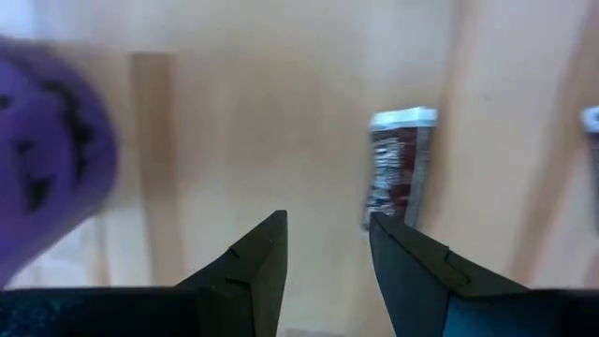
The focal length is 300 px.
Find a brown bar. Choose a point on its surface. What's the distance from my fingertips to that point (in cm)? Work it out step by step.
Where the fingertips would meet: pixel (330, 224), depth ≈ 11.0 cm
Brown bar: pixel (395, 167), depth ≈ 15.3 cm
Forward = object depth - fingertip depth = 15.3 - 11.0 = 4.3 cm
Right of the fingertips ≈ 3.7 cm
Down from the fingertips ≈ -2.1 cm
Distance = √(forward² + right² + down²) = √(4.3² + 3.7² + (-2.1)²) = 6.0 cm
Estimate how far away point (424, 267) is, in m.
0.068
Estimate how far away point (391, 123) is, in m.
0.153
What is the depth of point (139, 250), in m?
0.196
